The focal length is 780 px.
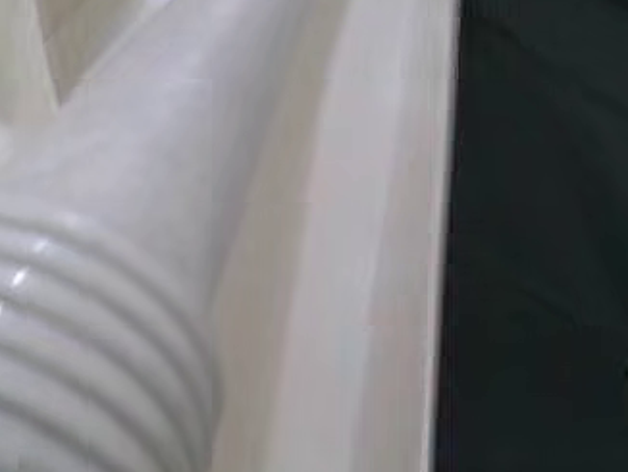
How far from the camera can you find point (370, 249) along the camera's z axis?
8.11 inches

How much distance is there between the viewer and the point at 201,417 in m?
0.075

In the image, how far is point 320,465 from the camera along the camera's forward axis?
152 mm

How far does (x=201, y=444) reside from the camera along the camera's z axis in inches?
2.94
